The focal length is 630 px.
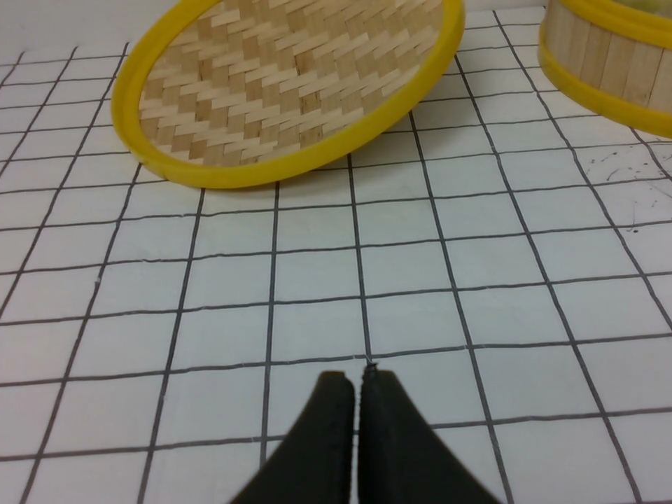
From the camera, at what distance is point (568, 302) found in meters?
0.31

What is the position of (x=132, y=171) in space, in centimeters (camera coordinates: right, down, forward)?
(-13.5, -5.4, 42.3)

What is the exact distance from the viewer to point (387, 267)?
339 millimetres

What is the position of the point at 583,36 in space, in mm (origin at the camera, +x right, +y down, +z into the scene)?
(164, -144, 422)

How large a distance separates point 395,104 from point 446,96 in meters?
0.11

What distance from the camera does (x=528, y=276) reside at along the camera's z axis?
12.87 inches

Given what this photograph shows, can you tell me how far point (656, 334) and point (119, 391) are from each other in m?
0.25

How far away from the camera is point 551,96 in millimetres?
458

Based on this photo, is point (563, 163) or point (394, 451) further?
point (563, 163)

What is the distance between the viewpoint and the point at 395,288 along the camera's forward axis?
32.6 centimetres

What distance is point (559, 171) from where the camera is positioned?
0.39 meters

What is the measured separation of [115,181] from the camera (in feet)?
1.36

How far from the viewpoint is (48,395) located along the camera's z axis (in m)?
0.29

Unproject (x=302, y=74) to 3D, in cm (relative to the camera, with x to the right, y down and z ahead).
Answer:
(-2.4, -12.8, 45.7)

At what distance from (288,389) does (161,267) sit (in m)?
0.11

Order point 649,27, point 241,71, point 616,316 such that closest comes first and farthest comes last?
point 616,316 → point 649,27 → point 241,71

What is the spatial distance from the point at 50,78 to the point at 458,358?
1.389ft

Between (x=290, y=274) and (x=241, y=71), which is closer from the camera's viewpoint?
(x=290, y=274)

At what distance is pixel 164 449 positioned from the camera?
0.27m

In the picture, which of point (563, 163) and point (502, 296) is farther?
point (563, 163)

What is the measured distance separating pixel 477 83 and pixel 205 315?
0.28m

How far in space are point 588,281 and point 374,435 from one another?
0.26 metres

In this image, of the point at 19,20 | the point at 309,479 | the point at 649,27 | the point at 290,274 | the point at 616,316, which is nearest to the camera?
the point at 309,479
